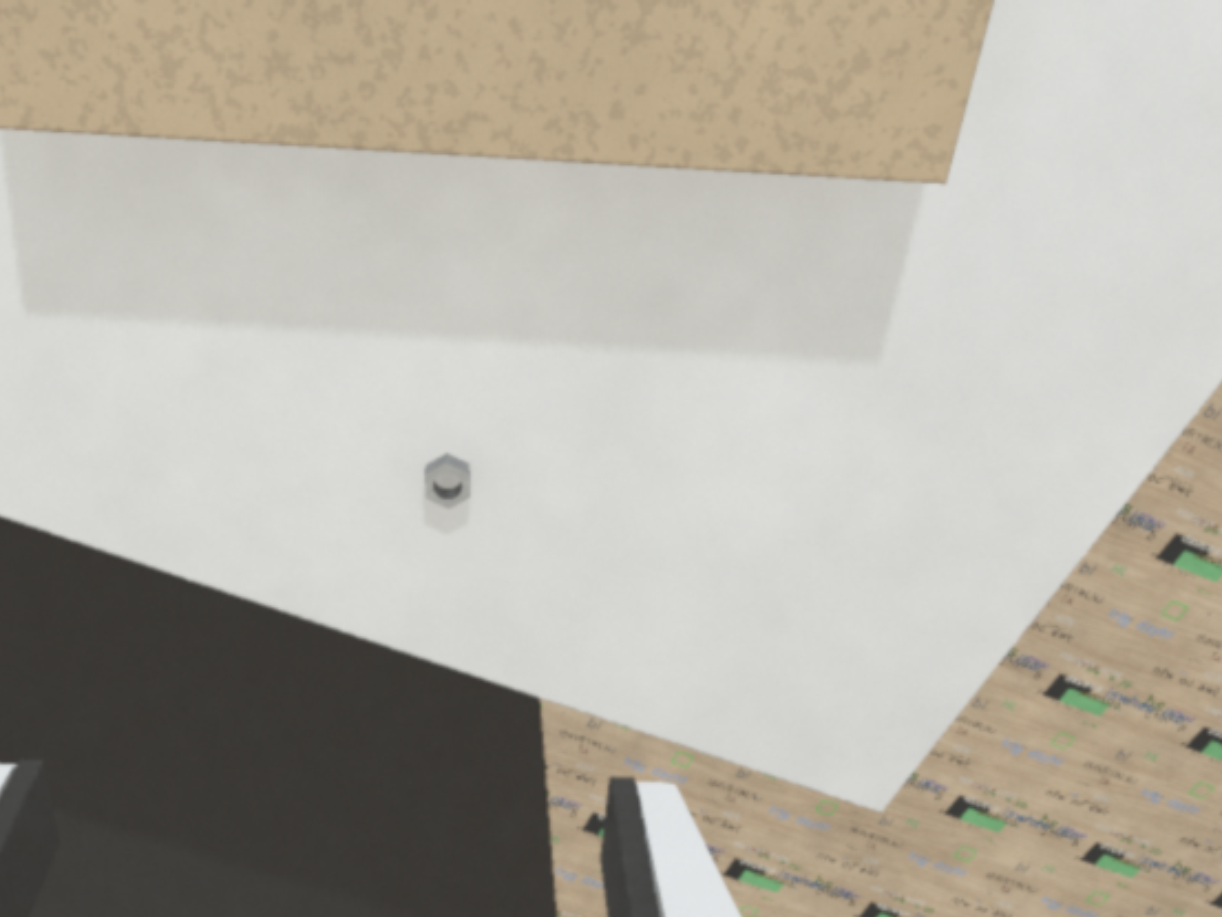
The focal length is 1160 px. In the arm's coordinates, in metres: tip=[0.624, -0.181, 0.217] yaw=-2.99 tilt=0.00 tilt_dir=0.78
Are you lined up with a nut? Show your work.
Nut: at (447, 493)
Spot straight below the gripper: (427, 179)
Offset right in the picture ~ 0.008 m
Offset up in the picture ~ -0.087 m
Picture right, in the arm's axes = (cos(yaw), sin(yaw)) = (cos(-2.99), sin(-2.99)) = (-0.989, -0.151)
Picture up, in the arm's axes = (-sin(yaw), cos(yaw)) = (0.151, -0.989)
Move = offset right * picture right + offset up * picture up = 0.008 * (-0.989, -0.151) + (-0.087) * (0.151, -0.989) = (-0.021, 0.085) m
New position = tip + move = (0.624, -0.181) + (-0.021, 0.085) = (0.603, -0.096) m
Length of the move = sqrt((-0.021)**2 + 0.085**2) = 0.088 m
Lined up (within 0.02 m)? 0.088 >= 0.02, so no
